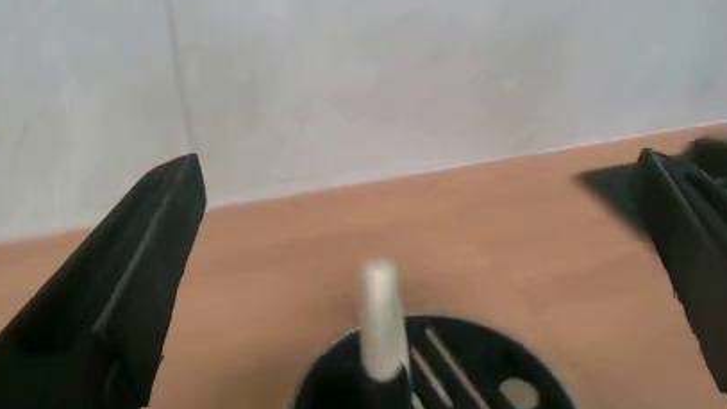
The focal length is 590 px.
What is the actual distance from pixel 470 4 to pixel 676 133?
0.513 metres

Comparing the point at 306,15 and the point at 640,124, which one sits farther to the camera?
the point at 640,124

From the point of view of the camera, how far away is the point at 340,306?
0.628m

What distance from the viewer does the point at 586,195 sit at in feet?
2.816

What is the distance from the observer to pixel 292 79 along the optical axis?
74.5 centimetres

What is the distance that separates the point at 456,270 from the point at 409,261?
57 mm

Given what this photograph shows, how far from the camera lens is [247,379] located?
0.542 m

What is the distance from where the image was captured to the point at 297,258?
69.3 centimetres

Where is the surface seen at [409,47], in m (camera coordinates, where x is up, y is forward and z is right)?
(0.210, 0.774, 0.063)

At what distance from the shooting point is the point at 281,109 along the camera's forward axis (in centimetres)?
76.5

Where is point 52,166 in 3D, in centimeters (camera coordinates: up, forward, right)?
(4.6, 71.2, -37.5)

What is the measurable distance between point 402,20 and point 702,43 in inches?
22.22

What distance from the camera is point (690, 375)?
1.879ft

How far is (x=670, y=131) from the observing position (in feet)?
3.432

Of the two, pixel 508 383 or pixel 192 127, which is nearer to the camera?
pixel 508 383

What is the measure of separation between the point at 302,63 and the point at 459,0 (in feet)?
0.733

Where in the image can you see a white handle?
[381, 352]

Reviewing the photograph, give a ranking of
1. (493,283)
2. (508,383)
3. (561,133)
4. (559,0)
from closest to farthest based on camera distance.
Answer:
(508,383) < (493,283) < (559,0) < (561,133)
